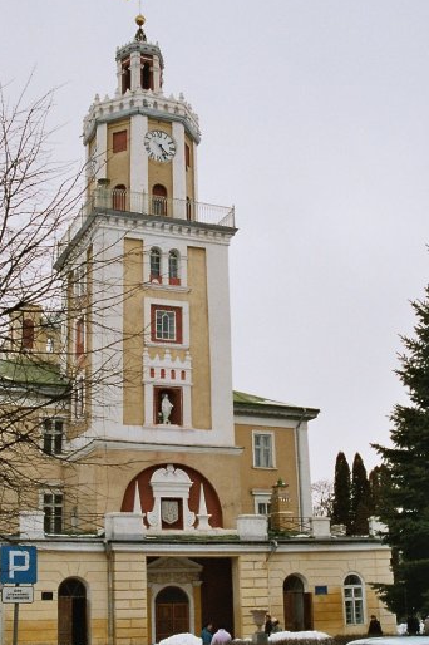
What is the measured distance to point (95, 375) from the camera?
10.3 metres

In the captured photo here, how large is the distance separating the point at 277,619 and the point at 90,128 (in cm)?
2577

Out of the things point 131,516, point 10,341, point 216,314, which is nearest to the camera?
point 10,341

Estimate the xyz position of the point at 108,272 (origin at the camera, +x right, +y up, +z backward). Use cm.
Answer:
(-442, 205, -3641)

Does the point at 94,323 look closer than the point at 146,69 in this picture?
Yes

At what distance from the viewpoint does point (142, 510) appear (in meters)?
36.7

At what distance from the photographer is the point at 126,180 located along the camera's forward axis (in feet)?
139

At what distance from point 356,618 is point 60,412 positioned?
98.6 feet

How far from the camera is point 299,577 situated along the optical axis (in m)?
36.6

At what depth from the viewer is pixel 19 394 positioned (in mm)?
9929

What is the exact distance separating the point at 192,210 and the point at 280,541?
1672 cm

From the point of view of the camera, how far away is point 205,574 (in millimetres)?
36711

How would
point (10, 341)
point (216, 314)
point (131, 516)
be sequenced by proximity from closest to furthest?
point (10, 341) < point (131, 516) < point (216, 314)

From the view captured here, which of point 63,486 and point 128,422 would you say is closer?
point 63,486

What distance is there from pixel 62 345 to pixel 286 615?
1143 inches

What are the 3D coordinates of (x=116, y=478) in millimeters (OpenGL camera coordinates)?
(-4216, -6676, -36735)

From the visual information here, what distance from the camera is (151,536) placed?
3423 centimetres

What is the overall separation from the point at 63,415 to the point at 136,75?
37.4 m

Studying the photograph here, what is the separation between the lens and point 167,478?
3734 centimetres

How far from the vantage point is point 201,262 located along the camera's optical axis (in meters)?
41.9

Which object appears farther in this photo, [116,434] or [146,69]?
[146,69]

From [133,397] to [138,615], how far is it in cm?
979

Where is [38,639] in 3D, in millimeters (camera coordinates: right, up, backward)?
(-6305, -11305, -30298)
